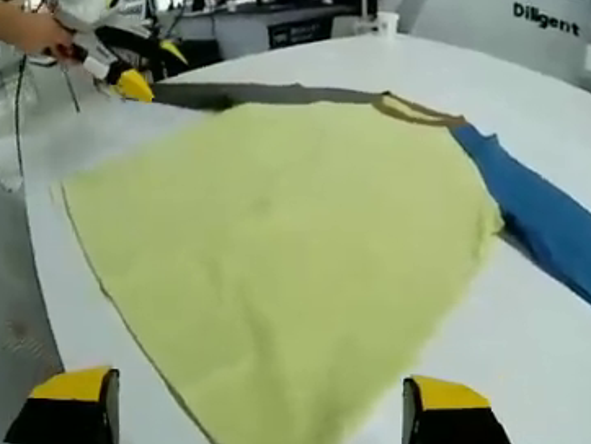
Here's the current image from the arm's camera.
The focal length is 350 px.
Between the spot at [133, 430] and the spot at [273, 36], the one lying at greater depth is the spot at [273, 36].
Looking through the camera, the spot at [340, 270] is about 0.217 metres away.
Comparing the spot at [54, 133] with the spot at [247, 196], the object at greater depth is the spot at [54, 133].
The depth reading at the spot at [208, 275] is 0.215 metres.
